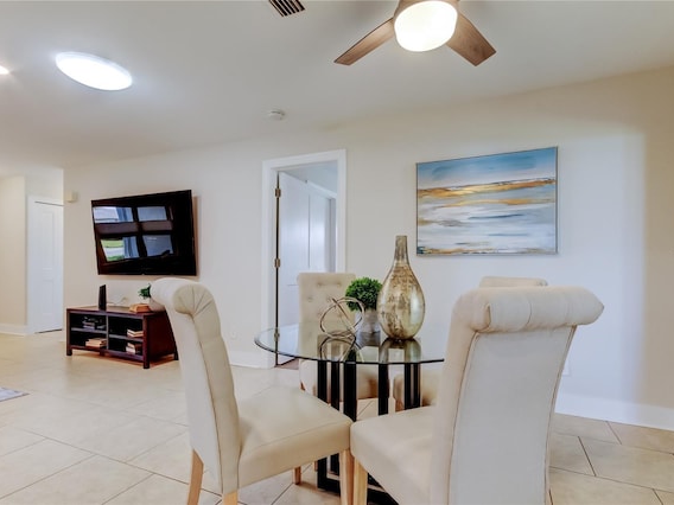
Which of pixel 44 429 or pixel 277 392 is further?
pixel 44 429

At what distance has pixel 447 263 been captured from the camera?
9.88 ft

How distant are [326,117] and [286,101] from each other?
459mm

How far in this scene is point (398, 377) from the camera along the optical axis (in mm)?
1983

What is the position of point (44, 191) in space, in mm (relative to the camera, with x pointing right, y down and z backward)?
(-4632, -969, -5852)

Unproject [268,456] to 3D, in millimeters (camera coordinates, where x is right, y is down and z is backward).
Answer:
(-230, 691, -1248)

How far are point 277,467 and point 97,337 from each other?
4.02 meters

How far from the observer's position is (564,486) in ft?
5.76

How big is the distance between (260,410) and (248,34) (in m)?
1.97

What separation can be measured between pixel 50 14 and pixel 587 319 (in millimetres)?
2705

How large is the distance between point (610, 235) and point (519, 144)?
906 mm

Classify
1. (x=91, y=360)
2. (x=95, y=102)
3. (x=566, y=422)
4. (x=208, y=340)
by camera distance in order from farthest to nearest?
(x=91, y=360) > (x=95, y=102) > (x=566, y=422) > (x=208, y=340)

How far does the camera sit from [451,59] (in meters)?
2.35

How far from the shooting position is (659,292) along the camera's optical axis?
2433 millimetres

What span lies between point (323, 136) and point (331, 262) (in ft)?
7.98

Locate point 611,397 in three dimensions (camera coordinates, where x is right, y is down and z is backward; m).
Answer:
(1.89, 1.00, -2.54)

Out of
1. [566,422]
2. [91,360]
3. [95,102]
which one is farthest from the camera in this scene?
[91,360]

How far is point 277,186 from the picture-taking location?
386 cm

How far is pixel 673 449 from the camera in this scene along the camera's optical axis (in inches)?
83.0

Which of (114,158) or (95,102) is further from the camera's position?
(114,158)

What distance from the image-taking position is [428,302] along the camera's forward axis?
3.07 m

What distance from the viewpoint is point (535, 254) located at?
2718 millimetres

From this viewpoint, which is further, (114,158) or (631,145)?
(114,158)
